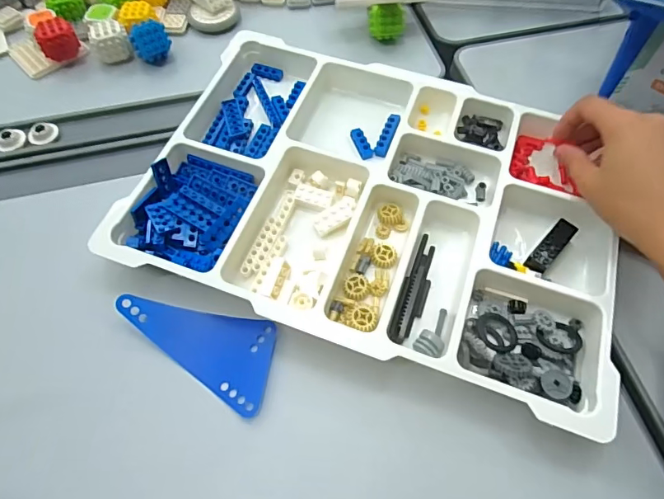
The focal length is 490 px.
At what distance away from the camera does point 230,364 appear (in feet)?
1.176

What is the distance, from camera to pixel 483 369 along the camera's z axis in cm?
34.1

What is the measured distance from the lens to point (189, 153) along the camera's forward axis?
419 millimetres

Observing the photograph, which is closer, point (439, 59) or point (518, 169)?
point (518, 169)

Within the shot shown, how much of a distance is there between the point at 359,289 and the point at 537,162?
0.680 ft

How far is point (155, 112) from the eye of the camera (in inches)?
19.91

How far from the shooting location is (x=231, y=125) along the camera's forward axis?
44.6 centimetres

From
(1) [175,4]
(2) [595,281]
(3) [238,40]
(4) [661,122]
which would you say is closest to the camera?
(4) [661,122]

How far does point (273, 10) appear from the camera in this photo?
0.549 m

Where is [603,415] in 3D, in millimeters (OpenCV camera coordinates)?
(169, 103, 314)

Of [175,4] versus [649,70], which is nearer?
[649,70]

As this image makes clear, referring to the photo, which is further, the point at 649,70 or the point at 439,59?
the point at 439,59

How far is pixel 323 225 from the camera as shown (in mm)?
398

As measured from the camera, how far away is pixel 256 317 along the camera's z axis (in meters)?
0.349

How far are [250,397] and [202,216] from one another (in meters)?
0.147

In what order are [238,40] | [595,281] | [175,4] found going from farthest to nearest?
[175,4] → [238,40] → [595,281]

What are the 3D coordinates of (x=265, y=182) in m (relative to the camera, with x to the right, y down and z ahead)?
(-0.055, -0.055, 0.397)

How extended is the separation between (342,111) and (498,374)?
0.276m

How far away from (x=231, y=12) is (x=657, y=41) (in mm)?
416

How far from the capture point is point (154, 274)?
0.365 meters

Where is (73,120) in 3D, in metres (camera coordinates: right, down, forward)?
(-0.255, -0.127, 0.470)

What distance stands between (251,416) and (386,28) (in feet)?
1.304
